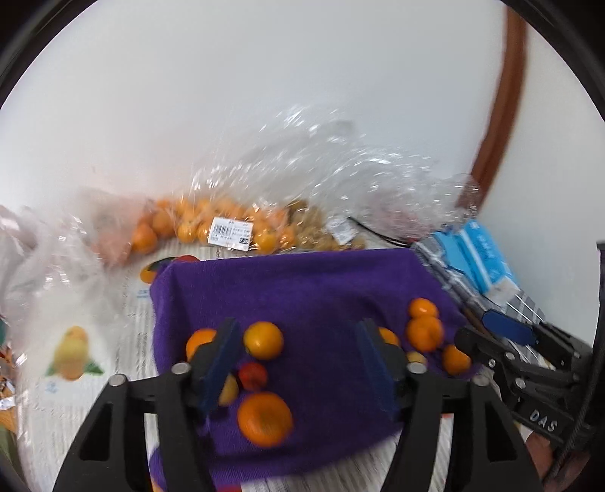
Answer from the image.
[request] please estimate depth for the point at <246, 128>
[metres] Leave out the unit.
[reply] 0.299
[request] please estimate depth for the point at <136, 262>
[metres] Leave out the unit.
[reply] 0.254
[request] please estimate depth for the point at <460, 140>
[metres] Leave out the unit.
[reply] 0.419
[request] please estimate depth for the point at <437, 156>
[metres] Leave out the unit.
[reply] 0.437
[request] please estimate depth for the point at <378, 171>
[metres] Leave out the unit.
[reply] 0.385
